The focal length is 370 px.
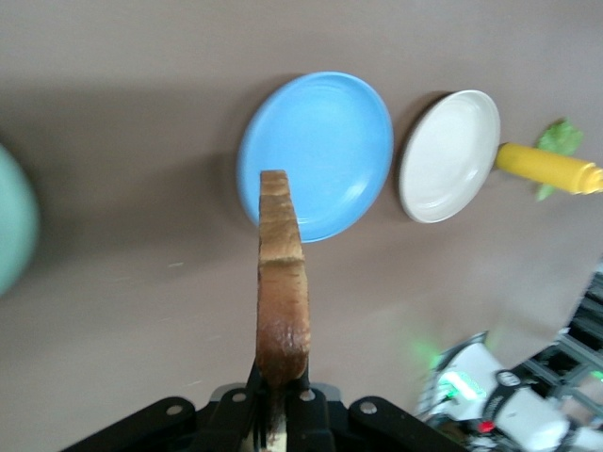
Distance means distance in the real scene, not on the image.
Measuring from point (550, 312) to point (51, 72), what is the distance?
1.419m

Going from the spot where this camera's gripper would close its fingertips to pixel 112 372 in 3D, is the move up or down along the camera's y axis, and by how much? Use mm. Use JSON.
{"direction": "down", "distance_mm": 105}

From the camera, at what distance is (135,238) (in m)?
0.373

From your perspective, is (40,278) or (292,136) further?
(292,136)

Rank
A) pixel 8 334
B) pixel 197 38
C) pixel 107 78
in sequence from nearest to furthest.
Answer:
pixel 107 78, pixel 197 38, pixel 8 334

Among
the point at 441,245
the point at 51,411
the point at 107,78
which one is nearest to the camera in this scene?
the point at 107,78

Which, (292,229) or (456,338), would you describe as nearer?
(292,229)

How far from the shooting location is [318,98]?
0.403m

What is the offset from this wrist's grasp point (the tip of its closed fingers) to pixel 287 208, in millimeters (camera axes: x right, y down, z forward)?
(2, -73, 12)

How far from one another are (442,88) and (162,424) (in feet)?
1.738

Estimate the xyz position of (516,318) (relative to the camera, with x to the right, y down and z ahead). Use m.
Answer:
(0.619, 0.259, 1.056)

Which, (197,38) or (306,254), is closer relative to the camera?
(197,38)

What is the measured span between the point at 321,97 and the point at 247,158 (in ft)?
0.356

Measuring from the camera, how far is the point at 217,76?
347 mm

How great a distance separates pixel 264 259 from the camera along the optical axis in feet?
0.468

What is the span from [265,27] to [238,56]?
0.038 metres

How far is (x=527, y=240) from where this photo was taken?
0.861m

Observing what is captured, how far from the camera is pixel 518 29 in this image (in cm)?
53.5

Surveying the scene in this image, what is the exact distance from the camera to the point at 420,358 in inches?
32.88

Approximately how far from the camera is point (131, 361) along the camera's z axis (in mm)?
432

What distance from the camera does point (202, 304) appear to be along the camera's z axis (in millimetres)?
452

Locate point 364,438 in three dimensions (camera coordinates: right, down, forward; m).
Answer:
(0.017, 0.060, 0.105)

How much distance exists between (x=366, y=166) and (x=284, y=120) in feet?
0.450

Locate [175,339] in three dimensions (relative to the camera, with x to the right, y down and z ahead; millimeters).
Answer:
(-160, 136, 453)

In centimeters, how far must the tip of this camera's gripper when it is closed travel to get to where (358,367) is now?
59.5

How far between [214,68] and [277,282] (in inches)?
11.04

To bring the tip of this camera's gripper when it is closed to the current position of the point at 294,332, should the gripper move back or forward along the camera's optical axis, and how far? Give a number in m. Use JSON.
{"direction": "back", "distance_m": 0.038}
